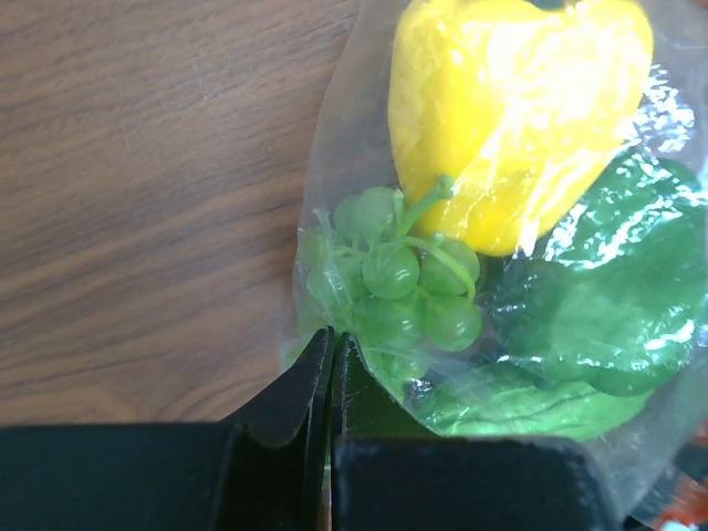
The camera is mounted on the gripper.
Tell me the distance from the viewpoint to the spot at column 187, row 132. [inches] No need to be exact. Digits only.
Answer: 7
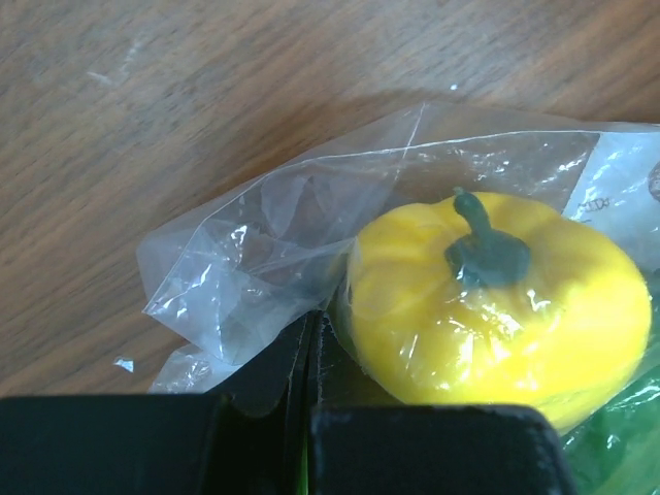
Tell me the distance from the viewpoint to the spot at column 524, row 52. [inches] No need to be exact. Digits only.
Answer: 5
